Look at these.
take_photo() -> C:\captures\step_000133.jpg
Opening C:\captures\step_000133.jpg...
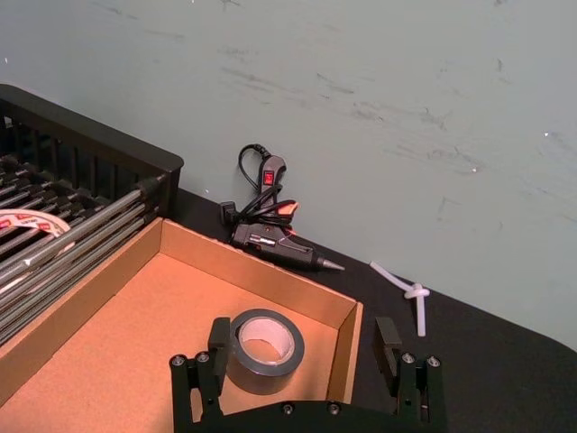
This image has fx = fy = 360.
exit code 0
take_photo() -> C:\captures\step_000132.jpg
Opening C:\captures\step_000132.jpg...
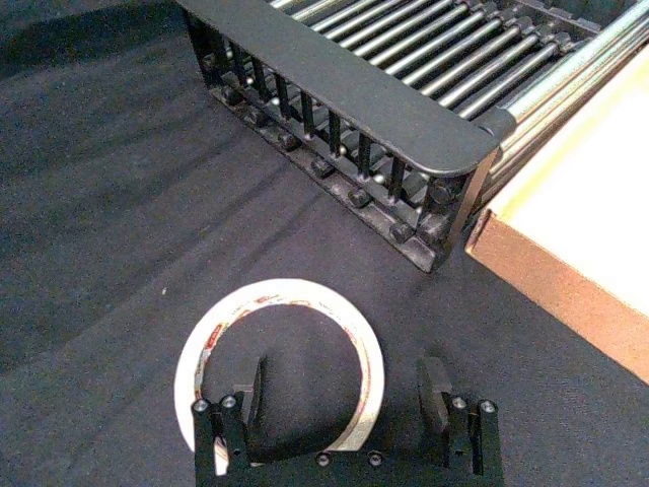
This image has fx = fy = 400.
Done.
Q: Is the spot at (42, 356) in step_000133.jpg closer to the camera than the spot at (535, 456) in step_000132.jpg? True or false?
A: false
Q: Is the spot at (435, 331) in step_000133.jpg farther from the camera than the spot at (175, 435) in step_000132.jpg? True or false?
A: true
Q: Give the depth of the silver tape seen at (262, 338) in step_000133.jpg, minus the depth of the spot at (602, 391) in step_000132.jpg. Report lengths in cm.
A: 11.9 cm
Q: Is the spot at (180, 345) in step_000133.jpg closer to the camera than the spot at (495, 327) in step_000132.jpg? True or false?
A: false
